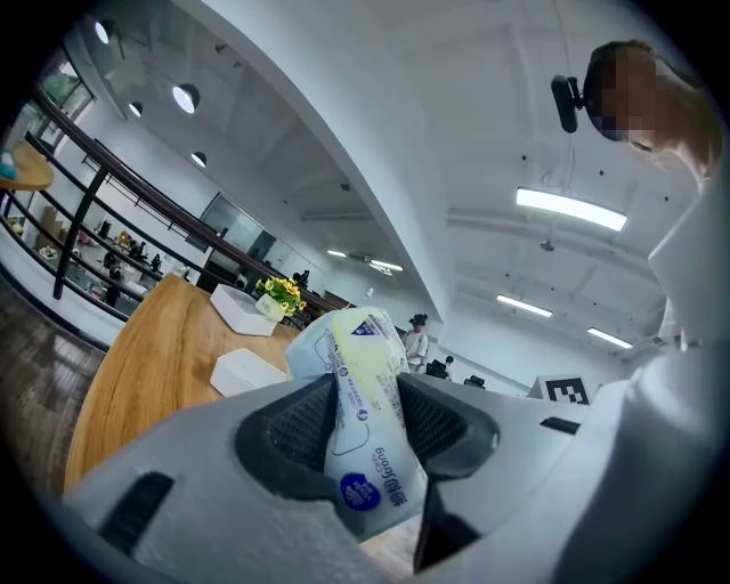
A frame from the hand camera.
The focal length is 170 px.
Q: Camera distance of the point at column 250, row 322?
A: 1.9 feet
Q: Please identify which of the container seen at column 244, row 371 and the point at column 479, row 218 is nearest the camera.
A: the container seen at column 244, row 371
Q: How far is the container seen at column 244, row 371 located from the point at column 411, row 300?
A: 18.5 feet
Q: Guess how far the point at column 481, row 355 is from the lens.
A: 13.1 feet
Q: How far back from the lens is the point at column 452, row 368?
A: 14.0 feet
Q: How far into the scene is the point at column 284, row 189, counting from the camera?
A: 16.8 feet
